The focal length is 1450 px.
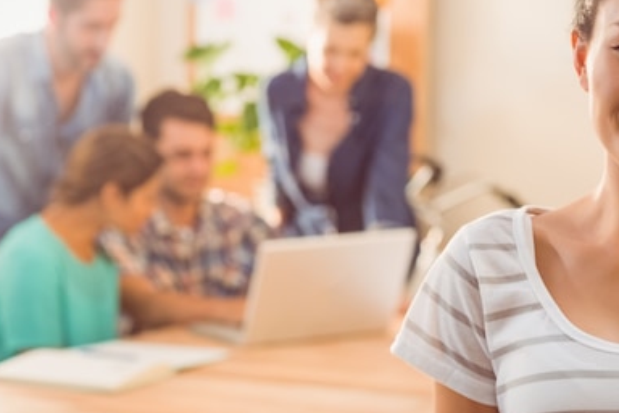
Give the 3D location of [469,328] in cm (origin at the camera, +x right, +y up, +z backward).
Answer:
(16, -12, -142)

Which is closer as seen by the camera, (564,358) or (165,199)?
(564,358)

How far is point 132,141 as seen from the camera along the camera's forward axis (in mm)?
3174

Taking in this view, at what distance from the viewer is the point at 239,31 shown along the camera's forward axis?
413cm

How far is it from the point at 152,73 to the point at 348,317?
1491mm

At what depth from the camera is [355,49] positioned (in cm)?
346

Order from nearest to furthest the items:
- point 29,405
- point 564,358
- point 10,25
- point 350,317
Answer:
point 564,358, point 29,405, point 350,317, point 10,25

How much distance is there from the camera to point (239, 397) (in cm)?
257

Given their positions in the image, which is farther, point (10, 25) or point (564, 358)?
point (10, 25)

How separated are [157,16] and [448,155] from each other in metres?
0.98

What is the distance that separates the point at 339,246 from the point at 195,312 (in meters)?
0.40

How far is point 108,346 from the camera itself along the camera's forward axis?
115 inches

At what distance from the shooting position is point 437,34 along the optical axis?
3.90m

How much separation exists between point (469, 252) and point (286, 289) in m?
1.51

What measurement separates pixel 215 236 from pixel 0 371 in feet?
2.60

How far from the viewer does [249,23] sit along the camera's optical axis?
412 centimetres

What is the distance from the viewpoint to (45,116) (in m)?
3.50

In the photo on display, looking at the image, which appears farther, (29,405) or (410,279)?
(410,279)

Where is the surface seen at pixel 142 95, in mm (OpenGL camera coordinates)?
(-491, 325, -4285)

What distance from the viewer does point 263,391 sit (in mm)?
2618

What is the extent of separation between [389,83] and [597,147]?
1675 mm

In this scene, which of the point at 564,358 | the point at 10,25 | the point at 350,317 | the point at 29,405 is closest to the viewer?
the point at 564,358

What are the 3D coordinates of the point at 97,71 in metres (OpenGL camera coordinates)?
(-0.52, 0.33, -3.56)
